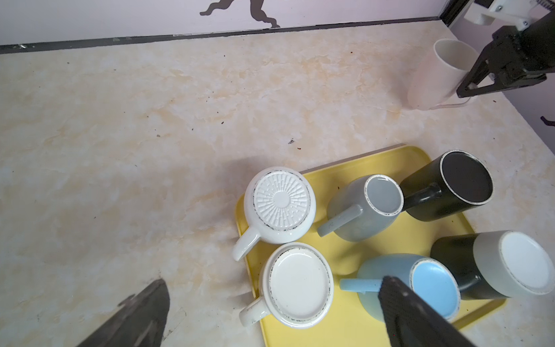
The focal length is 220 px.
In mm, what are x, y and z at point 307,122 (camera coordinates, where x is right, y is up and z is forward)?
(60, 95, 445)

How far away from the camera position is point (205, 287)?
1.022 feet

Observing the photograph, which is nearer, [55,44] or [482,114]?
[55,44]

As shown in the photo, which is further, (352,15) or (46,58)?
(352,15)

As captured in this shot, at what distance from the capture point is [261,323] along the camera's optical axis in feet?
0.974

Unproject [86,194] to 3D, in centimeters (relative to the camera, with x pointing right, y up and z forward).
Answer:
(-29.3, -3.0, 33.5)

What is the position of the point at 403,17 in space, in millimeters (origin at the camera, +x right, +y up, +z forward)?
(384, 445, 676)

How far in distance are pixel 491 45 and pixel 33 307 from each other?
68.6cm

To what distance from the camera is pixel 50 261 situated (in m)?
0.297

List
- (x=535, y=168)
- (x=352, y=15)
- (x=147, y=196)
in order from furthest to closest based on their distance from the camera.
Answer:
(x=352, y=15) > (x=535, y=168) > (x=147, y=196)

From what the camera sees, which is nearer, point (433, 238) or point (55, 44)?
point (433, 238)

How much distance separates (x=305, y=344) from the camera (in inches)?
11.84

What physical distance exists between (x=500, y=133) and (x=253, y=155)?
0.554 m

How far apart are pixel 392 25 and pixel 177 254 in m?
0.737

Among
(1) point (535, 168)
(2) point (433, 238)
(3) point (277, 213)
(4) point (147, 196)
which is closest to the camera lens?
(3) point (277, 213)

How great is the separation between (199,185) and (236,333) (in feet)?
0.668

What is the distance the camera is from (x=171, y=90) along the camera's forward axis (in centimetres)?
43.0

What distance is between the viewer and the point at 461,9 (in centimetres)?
67.3

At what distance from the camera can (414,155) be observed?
44.4 centimetres

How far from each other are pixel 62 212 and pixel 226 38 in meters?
0.440

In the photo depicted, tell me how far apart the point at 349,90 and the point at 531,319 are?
46.7cm

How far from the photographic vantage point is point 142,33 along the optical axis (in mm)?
486

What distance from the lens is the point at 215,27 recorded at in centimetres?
52.5
